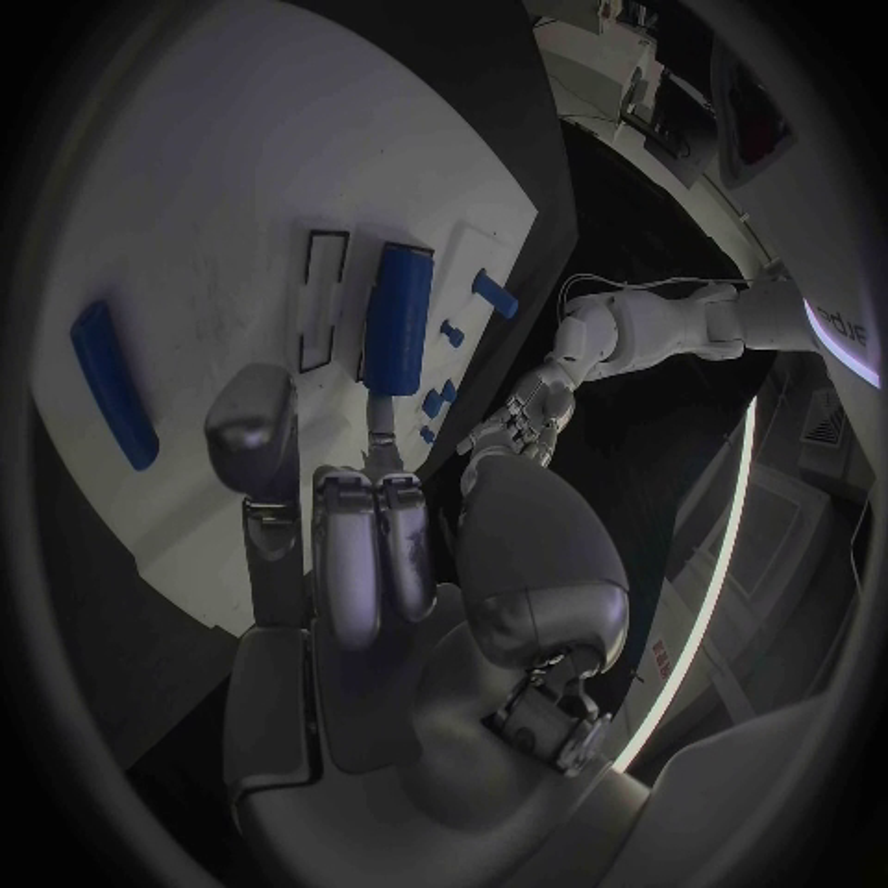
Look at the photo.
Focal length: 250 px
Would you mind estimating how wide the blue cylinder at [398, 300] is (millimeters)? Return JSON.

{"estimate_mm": 30}

